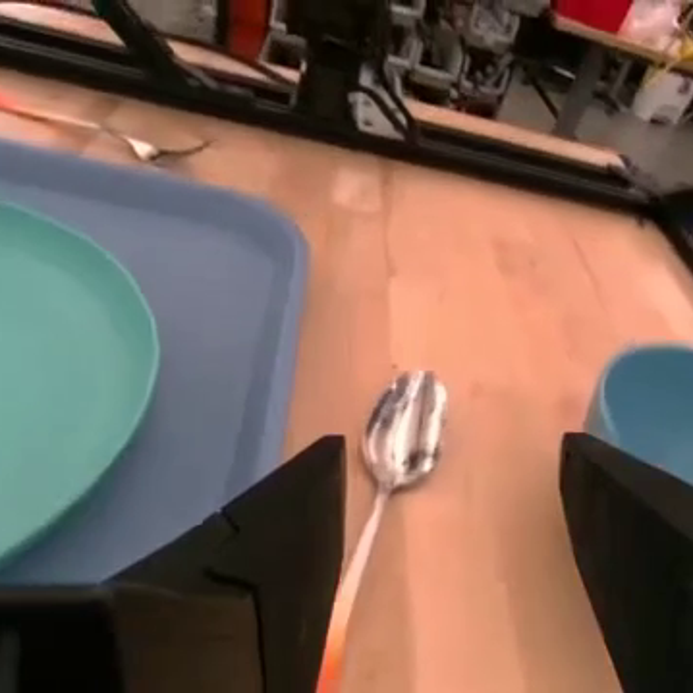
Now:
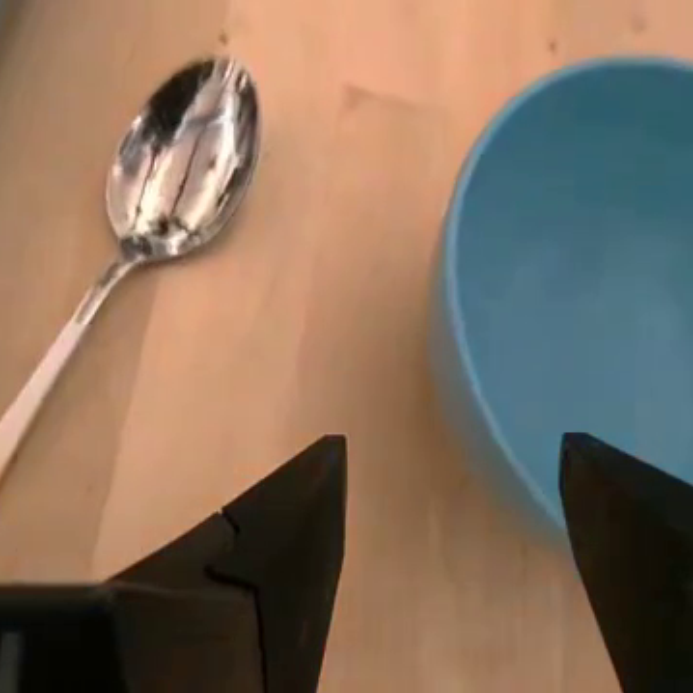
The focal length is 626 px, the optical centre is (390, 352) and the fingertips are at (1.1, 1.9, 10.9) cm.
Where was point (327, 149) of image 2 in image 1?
[466, 419]
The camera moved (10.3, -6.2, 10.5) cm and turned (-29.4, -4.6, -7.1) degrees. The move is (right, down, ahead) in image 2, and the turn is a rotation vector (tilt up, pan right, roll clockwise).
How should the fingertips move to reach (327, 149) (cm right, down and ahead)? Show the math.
Same point in image 1: (466, 419)
Lens distortion: small
With the camera's turn undone = (466, 419) rotated by (29.4, 4.6, 7.1) degrees = (538, 96)
Shift in x = 538 - 327 = 211 px
Pixels from centre = 538 - 390 = 148 px
Depth = (focal length * move right - pixels from centre * move ahead) / shift = (626 * 10.3 - 148 * 10.5) / 211 = (6447.8 - 1554) / 211 = 4893.8 / 211 = 23.2 cm
Right of the camera = (x - centre x) * depth / focal length = (327 - 390) * 23.2 / 626 = -2.3 cm
Down from the camera = (y - centre y) * depth / focal length = (149 - 352) * 23.2 / 626 = -7.5 cm
From the fingertips = (right, down, depth) - fingertips = (-2.3, -7.5, 23.2) - (1.1, 1.9, 10.9) = (-3.4, -9.4, 12.3) cm
Between the fingers? no
